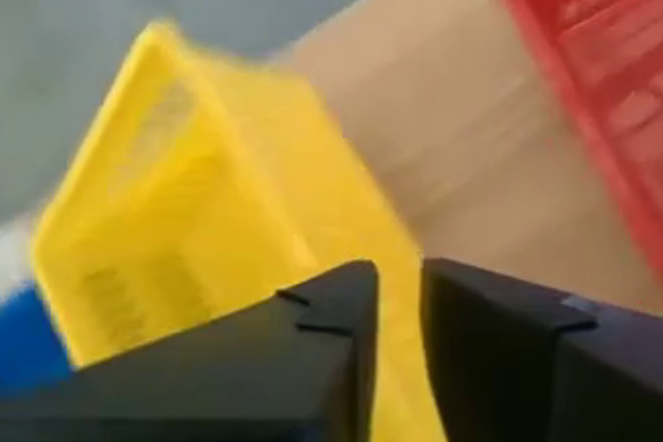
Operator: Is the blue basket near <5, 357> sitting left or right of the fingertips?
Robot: Left
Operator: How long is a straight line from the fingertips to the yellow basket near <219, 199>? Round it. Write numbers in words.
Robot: Sixteen centimetres
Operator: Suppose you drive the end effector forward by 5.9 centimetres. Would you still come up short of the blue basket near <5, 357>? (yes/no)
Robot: Yes
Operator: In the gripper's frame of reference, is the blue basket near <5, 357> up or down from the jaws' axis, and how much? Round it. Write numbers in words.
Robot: Ten centimetres down
